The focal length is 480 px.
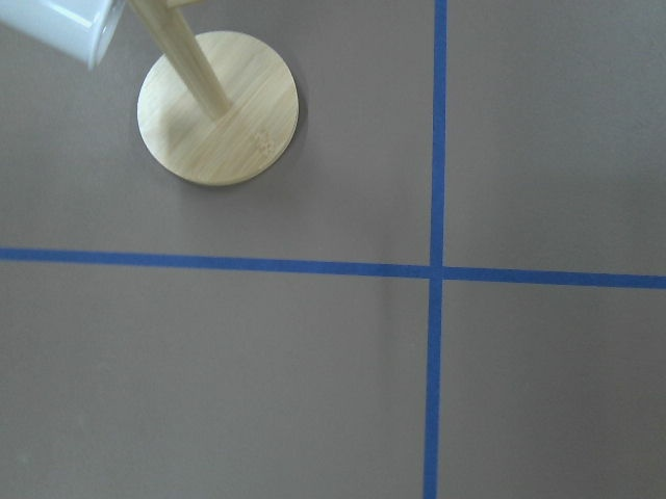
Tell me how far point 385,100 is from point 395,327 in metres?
0.180

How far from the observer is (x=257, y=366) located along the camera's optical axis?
1.189ft

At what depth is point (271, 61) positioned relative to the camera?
0.381 meters

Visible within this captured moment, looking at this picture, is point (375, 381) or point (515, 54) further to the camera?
point (515, 54)

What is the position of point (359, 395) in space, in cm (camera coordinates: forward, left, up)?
(35.8, -1.9, -10.6)

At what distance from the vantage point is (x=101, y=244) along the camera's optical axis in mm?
378

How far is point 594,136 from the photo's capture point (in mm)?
377

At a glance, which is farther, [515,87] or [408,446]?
[515,87]

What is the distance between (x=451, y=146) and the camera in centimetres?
38.0

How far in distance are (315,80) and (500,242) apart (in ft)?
0.636

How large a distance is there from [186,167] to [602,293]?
0.328 m

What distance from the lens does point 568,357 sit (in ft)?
1.171

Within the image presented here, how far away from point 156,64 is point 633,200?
1.266 ft

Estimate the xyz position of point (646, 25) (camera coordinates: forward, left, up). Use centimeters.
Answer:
(38.6, -25.2, 18.3)

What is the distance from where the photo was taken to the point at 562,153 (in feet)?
1.234

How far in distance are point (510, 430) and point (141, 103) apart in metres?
0.375

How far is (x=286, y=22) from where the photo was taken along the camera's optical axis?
39.7 cm

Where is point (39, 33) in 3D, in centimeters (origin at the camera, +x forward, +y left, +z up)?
(25.7, 15.7, 11.7)

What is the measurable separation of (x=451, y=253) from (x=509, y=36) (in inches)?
7.21

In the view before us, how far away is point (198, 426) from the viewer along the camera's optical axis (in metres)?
0.358

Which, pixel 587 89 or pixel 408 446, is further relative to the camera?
pixel 587 89
